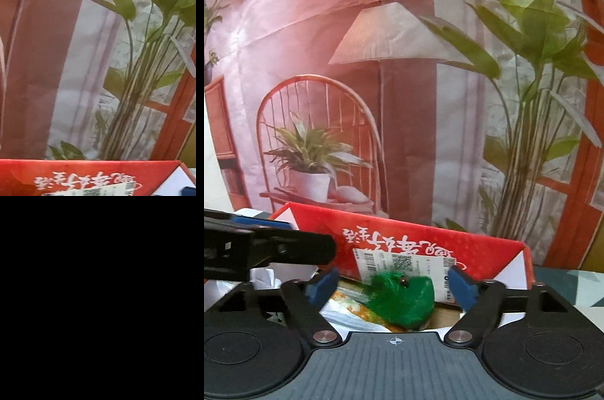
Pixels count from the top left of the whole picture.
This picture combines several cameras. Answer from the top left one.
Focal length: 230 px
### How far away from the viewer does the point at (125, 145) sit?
Approximately 58.6 cm.

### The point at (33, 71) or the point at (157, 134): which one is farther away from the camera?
The point at (157, 134) lies farther out.

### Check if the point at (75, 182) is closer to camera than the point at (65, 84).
yes

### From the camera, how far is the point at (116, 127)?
The camera is 56.0 cm from the point at (116, 127).

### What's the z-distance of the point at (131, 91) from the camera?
Its depth is about 52.4 cm.

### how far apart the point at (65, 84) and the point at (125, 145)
Just about 23.3 cm.

